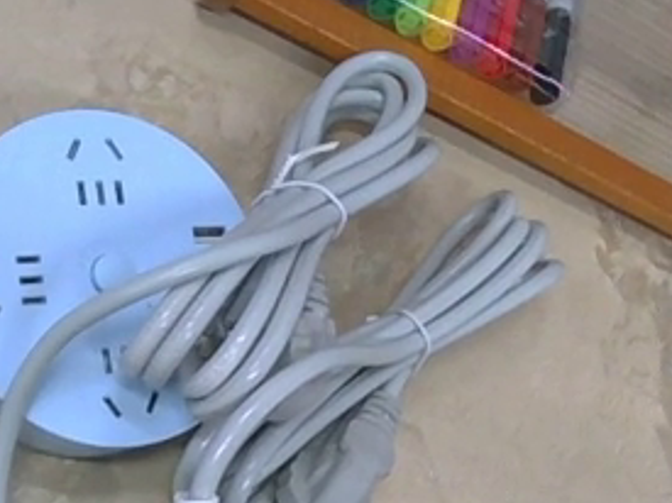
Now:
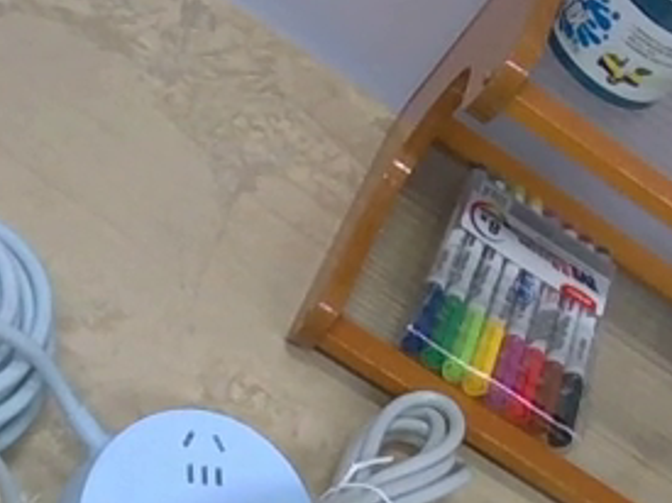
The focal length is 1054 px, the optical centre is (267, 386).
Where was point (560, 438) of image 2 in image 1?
[545, 93]
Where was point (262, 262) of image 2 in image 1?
out of view
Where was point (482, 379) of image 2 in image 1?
[446, 28]
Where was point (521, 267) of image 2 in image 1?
out of view
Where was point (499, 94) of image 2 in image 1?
out of view
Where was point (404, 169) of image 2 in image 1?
out of view
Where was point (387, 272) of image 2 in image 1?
out of view
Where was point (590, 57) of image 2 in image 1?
out of view
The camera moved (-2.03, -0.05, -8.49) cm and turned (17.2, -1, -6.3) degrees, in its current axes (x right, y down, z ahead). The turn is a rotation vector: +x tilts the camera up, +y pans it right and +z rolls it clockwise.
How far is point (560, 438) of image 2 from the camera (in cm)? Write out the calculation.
Match in image 1: (545, 93)
Lens distortion: small
With the camera's turn undone = (545, 93) rotated by (-17.2, 1, 6.3) degrees = (568, 447)
Shift in y = 447 - 438 = 9 px, too small to triangulate
Depth ≈ 51.5 cm
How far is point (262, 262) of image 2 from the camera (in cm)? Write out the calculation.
Match in image 1: out of view, so can't triangulate
Depth ≈ 52.7 cm
